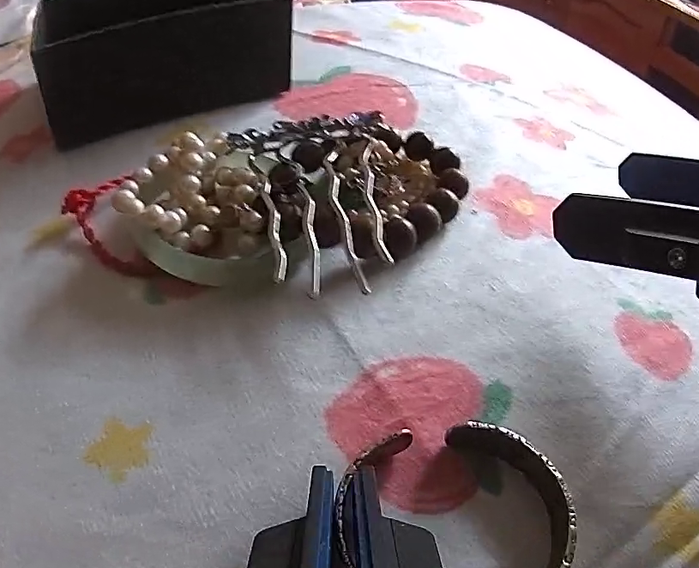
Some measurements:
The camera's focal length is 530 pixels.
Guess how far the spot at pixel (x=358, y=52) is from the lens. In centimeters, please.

32.0 cm.

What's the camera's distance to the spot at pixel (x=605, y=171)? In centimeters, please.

24.6 cm.

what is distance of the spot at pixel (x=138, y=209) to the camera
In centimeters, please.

15.9 cm.

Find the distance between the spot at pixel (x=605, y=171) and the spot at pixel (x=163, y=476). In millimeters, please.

243 mm.

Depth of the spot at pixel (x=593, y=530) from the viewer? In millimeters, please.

119 mm.

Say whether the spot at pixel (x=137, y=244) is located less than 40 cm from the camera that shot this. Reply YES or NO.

YES.

